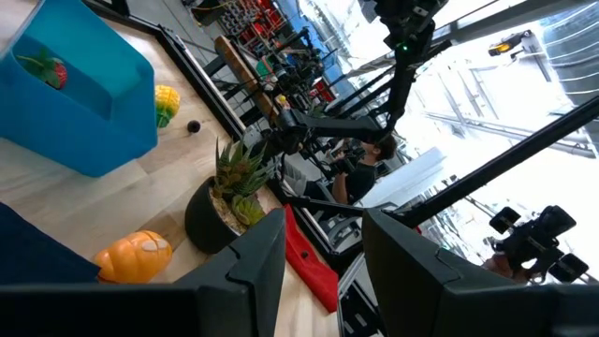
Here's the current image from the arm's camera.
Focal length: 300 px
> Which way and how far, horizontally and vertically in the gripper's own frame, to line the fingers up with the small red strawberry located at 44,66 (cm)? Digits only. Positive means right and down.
[-25.5, -5.1]
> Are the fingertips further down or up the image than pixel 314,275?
up
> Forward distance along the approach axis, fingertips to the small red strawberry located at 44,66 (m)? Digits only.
0.204
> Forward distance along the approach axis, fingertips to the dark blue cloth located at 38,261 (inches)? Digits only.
2.9
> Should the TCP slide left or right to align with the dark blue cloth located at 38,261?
left
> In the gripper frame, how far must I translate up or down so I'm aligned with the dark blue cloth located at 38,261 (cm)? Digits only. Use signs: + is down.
7.2
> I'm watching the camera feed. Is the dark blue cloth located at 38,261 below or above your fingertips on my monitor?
below
